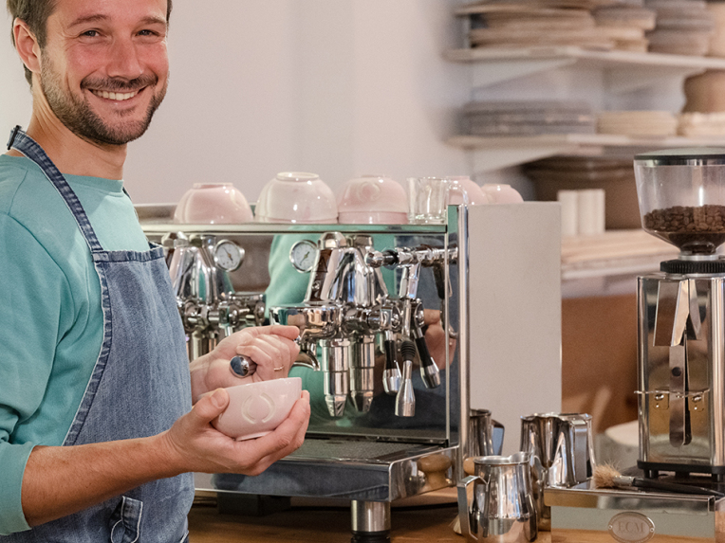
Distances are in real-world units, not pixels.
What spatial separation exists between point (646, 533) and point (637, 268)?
2.26 m

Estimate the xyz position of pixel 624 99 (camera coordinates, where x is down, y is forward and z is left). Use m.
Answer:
(-0.60, 4.44, -0.91)

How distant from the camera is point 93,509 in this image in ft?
4.67

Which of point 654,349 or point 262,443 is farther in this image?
point 654,349

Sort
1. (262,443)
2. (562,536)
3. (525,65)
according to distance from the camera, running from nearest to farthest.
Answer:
(262,443), (562,536), (525,65)

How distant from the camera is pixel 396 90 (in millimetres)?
3460

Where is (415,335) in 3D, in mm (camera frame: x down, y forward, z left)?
(100, 2004, -82)

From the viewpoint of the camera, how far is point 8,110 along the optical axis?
2438 millimetres

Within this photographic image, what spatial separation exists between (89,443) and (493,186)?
1.08m

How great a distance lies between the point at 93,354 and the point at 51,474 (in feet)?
0.64

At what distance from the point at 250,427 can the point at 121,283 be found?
278 millimetres

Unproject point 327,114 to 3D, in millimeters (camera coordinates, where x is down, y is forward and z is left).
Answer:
(-404, 3293, 89)

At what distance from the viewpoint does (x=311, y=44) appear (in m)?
3.30

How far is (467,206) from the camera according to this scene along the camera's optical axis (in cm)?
199

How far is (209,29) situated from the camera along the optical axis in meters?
2.99

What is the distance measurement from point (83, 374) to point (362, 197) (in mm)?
879

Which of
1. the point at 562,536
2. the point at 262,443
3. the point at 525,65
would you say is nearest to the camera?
the point at 262,443

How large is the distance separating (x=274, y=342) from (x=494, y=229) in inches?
20.5

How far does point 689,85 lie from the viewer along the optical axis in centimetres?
445

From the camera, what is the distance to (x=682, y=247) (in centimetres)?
202

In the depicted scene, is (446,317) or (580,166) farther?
(580,166)

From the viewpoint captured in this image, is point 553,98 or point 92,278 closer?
point 92,278

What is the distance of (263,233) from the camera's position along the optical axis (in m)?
2.19
